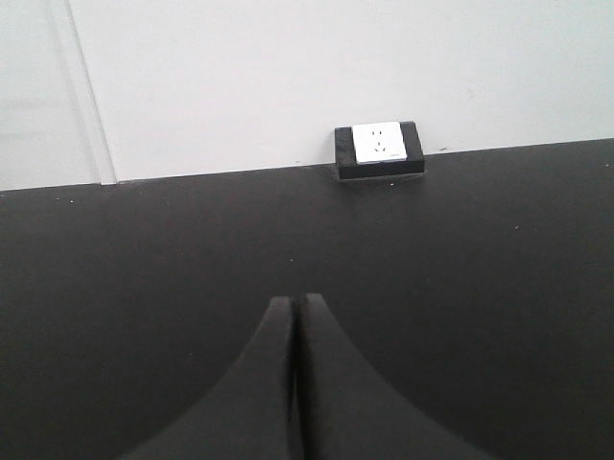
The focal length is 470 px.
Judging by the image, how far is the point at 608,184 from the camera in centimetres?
69.6

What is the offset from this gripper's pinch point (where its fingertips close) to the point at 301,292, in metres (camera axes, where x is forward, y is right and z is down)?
(0.395, 0.006, 0.062)

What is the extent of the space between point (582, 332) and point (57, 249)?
2.077ft

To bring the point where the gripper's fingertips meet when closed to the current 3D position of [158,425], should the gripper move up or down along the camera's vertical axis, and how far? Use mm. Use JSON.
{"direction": "down", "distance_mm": 139}

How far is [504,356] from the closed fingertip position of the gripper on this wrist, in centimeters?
34.6

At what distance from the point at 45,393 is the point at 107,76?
1.868 feet

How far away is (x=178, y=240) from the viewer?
65.6 cm

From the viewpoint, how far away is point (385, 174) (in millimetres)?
800

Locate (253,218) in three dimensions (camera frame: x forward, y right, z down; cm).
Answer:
(69.4, -6.2, 1.5)

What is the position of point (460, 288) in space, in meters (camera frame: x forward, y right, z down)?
(0.494, 0.172, 0.084)

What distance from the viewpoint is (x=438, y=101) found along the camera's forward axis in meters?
0.84

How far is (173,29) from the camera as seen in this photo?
787 mm

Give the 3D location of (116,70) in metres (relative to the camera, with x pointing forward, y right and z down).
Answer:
(0.812, -0.306, -0.237)

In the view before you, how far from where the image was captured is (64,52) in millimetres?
794

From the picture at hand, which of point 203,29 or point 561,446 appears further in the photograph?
point 203,29

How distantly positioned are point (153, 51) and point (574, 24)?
703mm

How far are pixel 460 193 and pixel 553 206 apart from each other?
12.2 cm

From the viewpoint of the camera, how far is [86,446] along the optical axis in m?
0.36

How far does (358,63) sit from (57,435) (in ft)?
2.23

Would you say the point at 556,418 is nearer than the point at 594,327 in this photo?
Yes

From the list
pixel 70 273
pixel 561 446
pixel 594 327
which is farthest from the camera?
pixel 70 273

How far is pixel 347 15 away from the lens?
782mm

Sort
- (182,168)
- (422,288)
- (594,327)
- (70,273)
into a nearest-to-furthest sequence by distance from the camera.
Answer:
(594,327) < (422,288) < (70,273) < (182,168)

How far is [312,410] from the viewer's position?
8.2 cm

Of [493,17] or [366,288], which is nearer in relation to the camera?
[366,288]

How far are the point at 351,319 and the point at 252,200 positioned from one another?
34.1cm

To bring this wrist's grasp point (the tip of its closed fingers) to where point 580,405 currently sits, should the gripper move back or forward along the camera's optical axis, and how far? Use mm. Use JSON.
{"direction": "forward", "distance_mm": 231}
